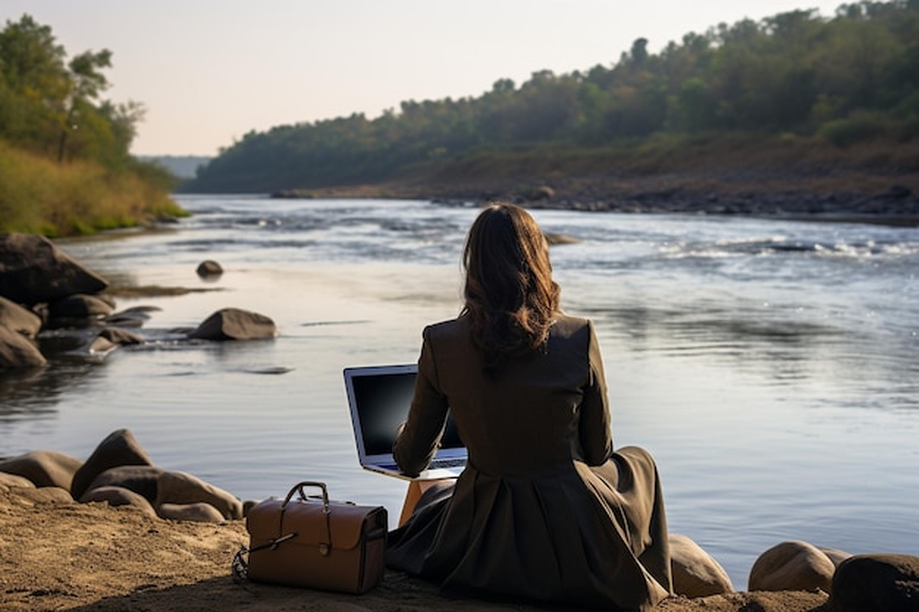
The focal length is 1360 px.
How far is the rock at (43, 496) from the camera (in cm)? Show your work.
Edge pixels: (12, 490), (74, 503)
Actual size ≈ 30.3 cm
Size in the image = √((74 - 12)² + (503 - 490)²) = 63 px
Depth = focal length · actual size / size in the image = 1360 · 30.3 / 63 = 654.1 cm
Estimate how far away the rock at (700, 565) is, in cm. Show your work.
Edge pixels: (671, 578), (730, 579)
Actual size ≈ 23.4 cm
Size in the image = √((730 - 671)² + (579 - 578)²) = 59 px
Depth = focal length · actual size / size in the image = 1360 · 23.4 / 59 = 539.4 cm
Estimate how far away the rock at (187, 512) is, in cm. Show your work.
Edge pixels: (157, 512), (224, 517)
Actual size ≈ 31.7 cm
Size in the image = √((224 - 157)² + (517 - 512)²) = 67 px
Depth = focal length · actual size / size in the image = 1360 · 31.7 / 67 = 643.5 cm
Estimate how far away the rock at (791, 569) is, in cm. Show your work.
Edge pixels: (751, 568), (835, 568)
Actual size ≈ 33.6 cm
Size in the image = 835 - 751 = 84 px
Depth = focal length · actual size / size in the image = 1360 · 33.6 / 84 = 544.0 cm
